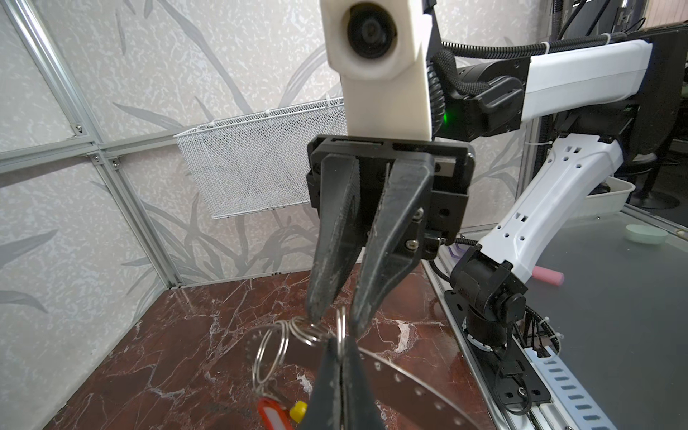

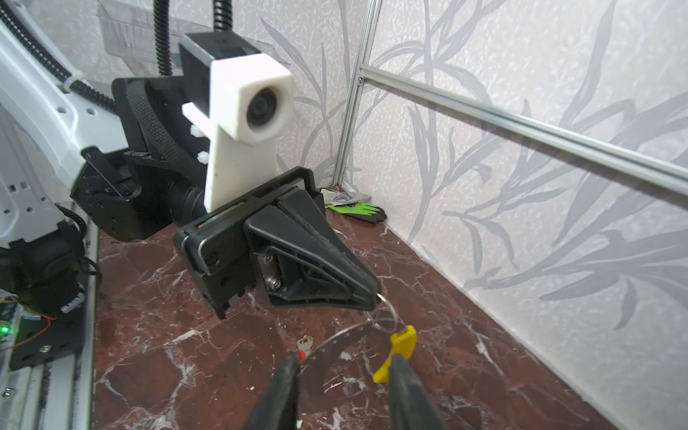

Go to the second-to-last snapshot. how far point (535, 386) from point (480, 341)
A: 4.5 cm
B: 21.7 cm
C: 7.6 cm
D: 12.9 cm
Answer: C
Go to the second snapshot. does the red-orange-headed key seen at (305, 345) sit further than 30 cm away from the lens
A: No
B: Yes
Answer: B
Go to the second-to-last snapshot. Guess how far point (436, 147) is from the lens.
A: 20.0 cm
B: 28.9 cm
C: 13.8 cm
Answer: C
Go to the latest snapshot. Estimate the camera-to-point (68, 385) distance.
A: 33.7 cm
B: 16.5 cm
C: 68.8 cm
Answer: A
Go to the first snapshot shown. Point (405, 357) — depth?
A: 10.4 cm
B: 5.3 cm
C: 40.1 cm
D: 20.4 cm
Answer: C
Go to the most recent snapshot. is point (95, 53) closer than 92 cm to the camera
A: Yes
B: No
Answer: A
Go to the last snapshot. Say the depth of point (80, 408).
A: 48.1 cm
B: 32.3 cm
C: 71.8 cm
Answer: B
